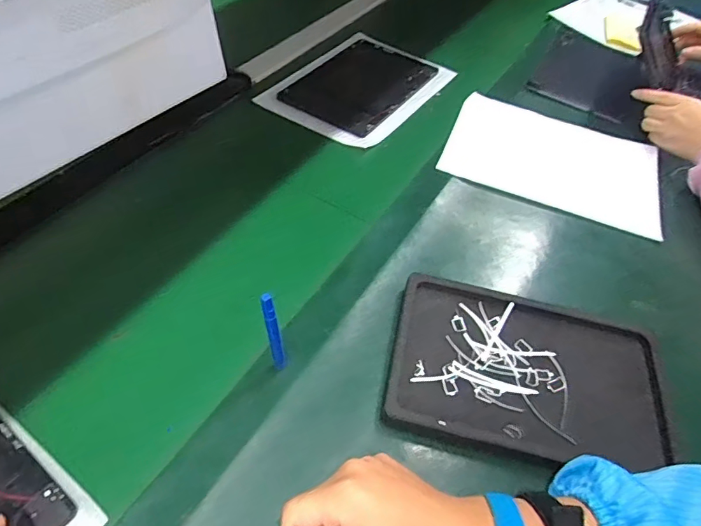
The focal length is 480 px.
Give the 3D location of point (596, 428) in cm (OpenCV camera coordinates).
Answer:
(20.9, 14.0, 41.0)

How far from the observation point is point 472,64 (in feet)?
2.762

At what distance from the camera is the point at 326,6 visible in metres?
0.948

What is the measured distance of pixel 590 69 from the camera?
2.835 feet

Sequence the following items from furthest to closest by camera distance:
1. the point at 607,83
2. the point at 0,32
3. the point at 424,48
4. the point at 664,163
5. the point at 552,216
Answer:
the point at 424,48 → the point at 607,83 → the point at 664,163 → the point at 552,216 → the point at 0,32

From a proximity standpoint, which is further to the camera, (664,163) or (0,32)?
(664,163)

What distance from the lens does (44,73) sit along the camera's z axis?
385 mm

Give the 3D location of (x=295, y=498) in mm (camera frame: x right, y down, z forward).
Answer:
(-37, 158, 322)

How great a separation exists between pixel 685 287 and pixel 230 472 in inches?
20.45

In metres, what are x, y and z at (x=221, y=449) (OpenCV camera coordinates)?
(-0.100, 0.145, 0.376)

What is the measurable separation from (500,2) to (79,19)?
0.868 meters

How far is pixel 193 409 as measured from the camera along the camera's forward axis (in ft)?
1.315

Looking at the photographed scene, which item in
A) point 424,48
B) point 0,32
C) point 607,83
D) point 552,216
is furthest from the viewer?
point 424,48

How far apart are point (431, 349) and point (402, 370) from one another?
0.114 ft

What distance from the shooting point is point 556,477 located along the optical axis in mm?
365

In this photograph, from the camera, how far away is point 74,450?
37.4 cm

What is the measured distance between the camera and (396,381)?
41.5cm

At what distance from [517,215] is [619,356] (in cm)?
19.6

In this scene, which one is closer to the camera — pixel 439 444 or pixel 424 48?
pixel 439 444

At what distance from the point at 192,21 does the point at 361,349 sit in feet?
1.237

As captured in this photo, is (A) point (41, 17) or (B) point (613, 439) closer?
(A) point (41, 17)

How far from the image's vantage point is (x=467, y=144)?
87.7 cm

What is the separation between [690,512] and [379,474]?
0.662 ft
